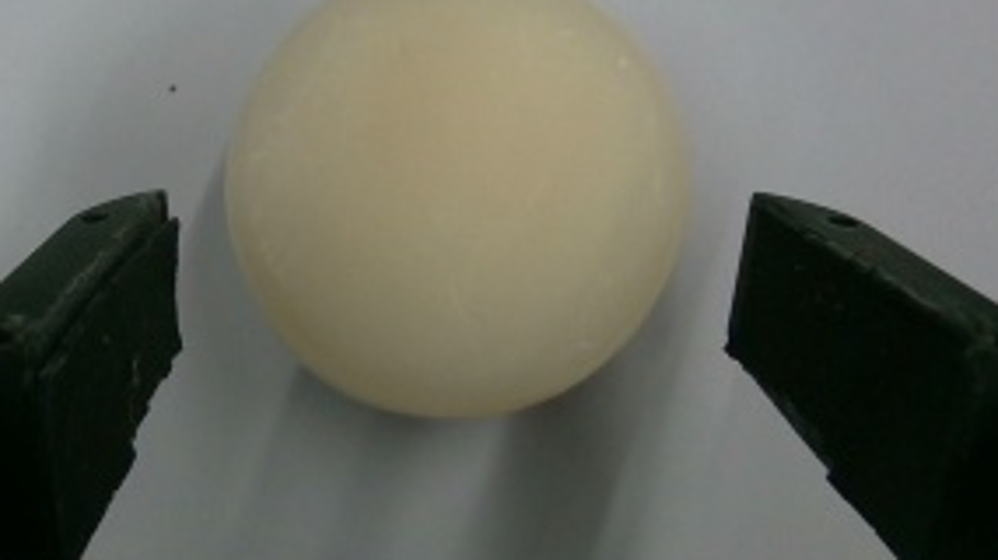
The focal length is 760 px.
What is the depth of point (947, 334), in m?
0.065
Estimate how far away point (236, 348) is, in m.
0.138
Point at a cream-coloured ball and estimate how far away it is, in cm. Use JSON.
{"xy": [456, 180], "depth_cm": 10.0}
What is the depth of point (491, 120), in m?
0.101
